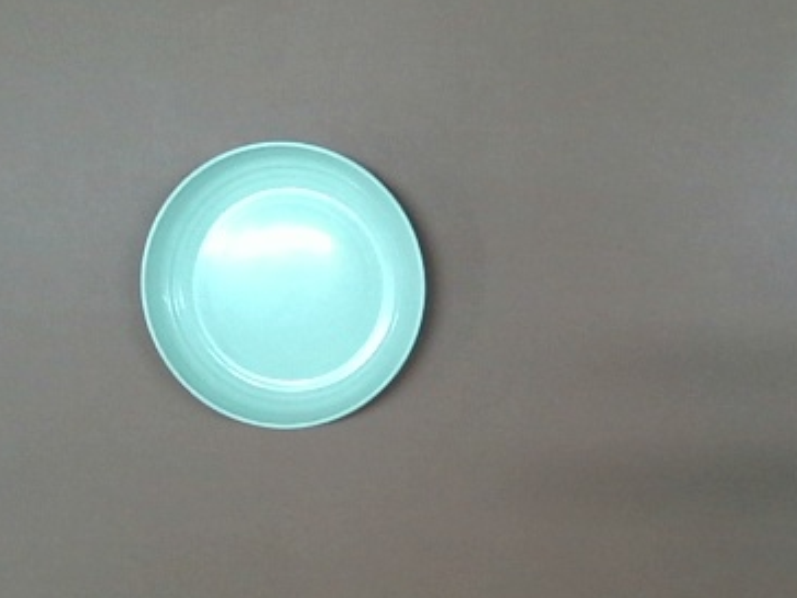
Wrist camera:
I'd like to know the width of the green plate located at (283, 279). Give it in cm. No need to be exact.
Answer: It measures about 20 cm.
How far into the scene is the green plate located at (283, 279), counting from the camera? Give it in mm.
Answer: It's 614 mm away.
